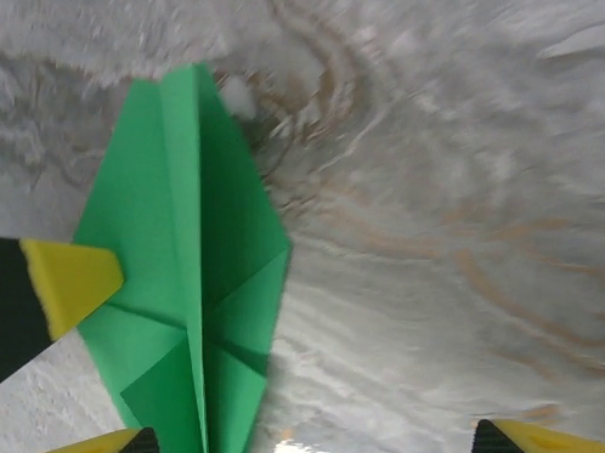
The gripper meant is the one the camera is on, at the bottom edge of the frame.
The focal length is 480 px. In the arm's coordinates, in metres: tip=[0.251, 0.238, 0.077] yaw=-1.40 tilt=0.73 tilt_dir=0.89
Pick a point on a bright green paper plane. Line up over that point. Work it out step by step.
Bright green paper plane: pixel (224, 312)
Where the gripper would land: (416, 395)
Error right in the picture ≈ -0.072 m
Error up in the picture ≈ 0.027 m
Picture right, in the arm's axes = (cos(yaw), sin(yaw)) = (cos(-1.40), sin(-1.40)) = (0.170, -0.985)
Picture up, in the arm's axes = (-sin(yaw), cos(yaw)) = (0.985, 0.170)
Move = error right × picture right + error up × picture up = -0.072 × (0.170, -0.985) + 0.027 × (0.985, 0.170) = (0.014, 0.076) m
New position = tip + move = (0.251, 0.238) + (0.014, 0.076) = (0.265, 0.314) m
Length of the move = √(0.014² + 0.076²) = 0.077 m
Lined up to begin with (within 0.02 m)? 0.077 ≥ 0.02, so no
